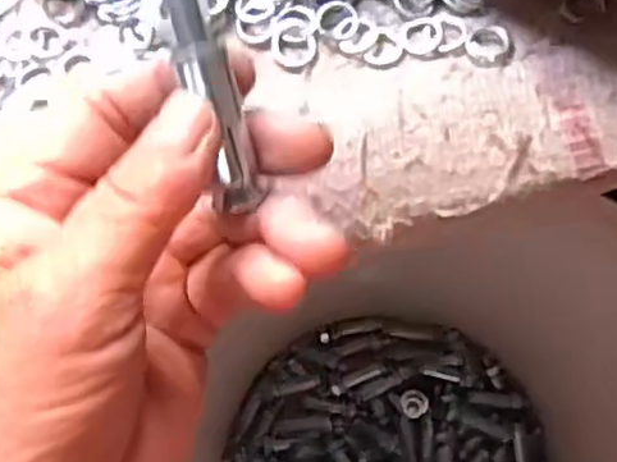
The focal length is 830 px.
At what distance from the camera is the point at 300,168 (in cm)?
19.8

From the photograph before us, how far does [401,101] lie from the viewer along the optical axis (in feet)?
0.862

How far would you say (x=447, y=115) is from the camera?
26.1 centimetres

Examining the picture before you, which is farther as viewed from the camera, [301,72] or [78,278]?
[301,72]

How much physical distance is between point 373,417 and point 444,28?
19.52 inches

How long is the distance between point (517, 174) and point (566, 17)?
0.060 meters

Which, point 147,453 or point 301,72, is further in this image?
point 301,72

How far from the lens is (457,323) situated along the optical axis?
0.715m

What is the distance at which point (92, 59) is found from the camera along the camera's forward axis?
0.883 feet

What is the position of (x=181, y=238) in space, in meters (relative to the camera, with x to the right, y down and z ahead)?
(-0.032, 0.002, 0.209)

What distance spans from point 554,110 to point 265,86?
0.092 m

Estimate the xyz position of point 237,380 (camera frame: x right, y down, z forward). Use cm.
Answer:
(-6.1, 12.8, 71.7)

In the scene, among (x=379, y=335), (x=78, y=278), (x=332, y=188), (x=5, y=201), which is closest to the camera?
(x=78, y=278)

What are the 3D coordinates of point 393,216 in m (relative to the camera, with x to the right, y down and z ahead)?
(0.026, -0.004, 0.256)

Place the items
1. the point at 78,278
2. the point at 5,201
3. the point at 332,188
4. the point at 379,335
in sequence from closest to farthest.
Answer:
the point at 78,278
the point at 5,201
the point at 332,188
the point at 379,335

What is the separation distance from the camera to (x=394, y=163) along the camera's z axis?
0.257 metres

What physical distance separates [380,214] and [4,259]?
11.8 centimetres

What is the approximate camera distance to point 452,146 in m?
0.258

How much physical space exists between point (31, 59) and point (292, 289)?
0.447 feet

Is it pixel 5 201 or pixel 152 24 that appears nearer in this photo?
pixel 5 201

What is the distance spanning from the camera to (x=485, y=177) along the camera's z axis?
25.7cm

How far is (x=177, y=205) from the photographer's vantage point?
0.179m

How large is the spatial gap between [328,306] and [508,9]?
0.485 m
